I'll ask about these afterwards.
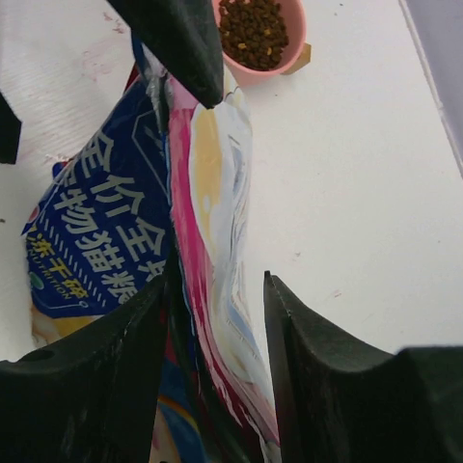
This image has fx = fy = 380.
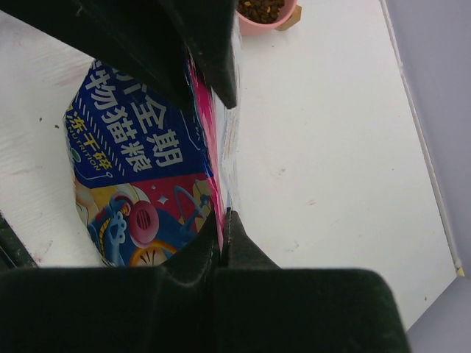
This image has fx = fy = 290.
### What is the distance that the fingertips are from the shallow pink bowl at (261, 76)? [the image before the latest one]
12.4 inches

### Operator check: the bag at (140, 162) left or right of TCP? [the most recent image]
left

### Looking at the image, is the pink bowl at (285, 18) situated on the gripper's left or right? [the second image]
right

